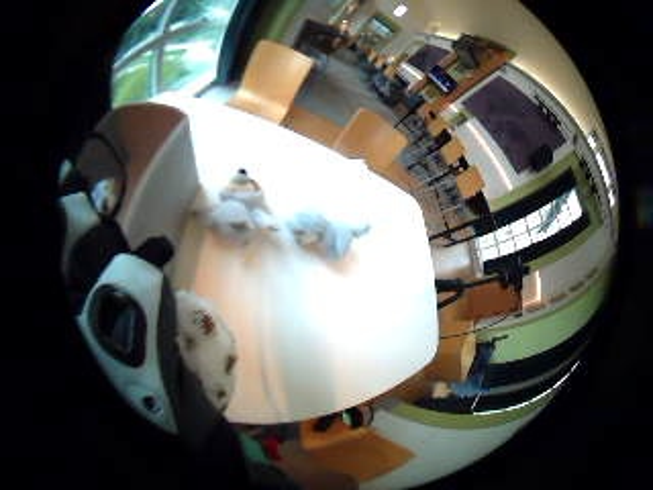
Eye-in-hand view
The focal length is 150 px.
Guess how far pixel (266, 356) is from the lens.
9.0 in.
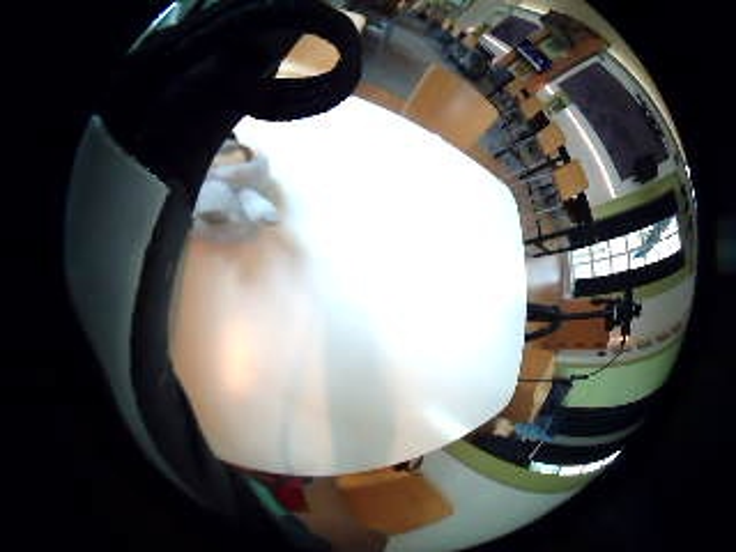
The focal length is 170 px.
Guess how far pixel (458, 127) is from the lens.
23.7 in.
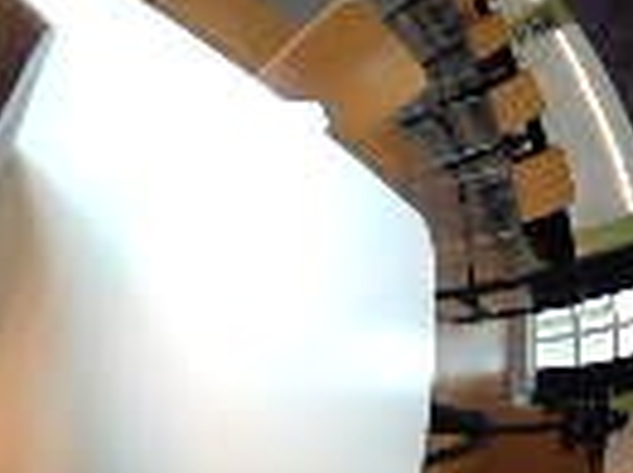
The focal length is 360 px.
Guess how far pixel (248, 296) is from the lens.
17.2 in.
